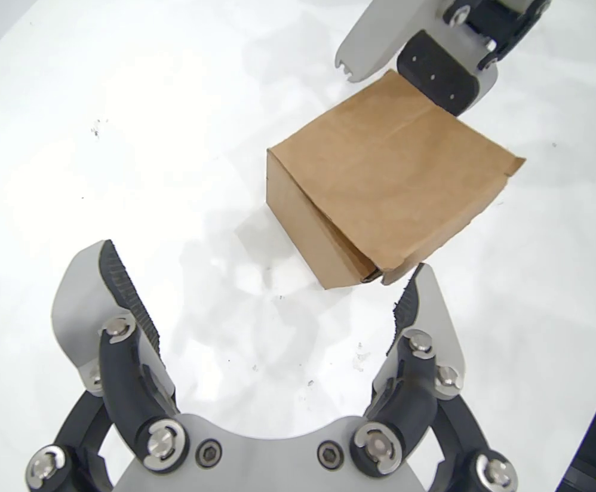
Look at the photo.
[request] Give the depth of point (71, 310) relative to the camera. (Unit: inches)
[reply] About 2.7 inches.
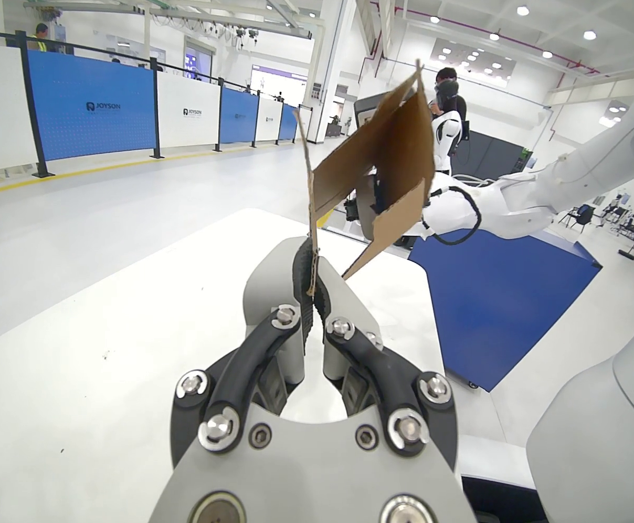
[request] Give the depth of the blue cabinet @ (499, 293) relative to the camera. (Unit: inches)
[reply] About 40.9 inches.
